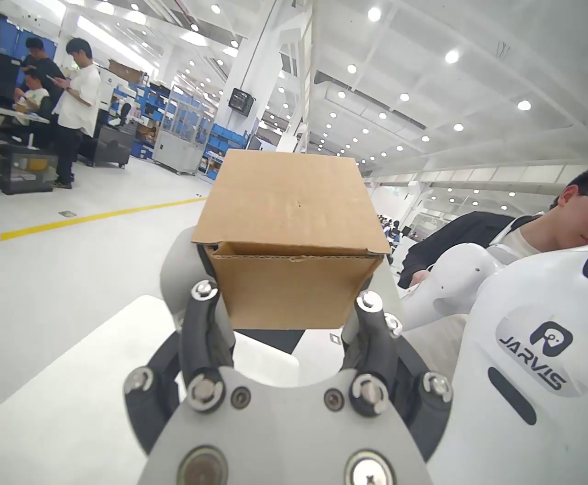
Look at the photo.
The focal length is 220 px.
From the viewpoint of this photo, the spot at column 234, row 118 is 22.2 ft away.
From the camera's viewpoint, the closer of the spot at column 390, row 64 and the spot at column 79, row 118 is the spot at column 79, row 118.
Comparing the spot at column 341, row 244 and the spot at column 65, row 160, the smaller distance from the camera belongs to the spot at column 341, row 244.
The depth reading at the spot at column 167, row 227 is 8.9 ft.
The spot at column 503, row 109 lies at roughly 21.1 ft from the camera.
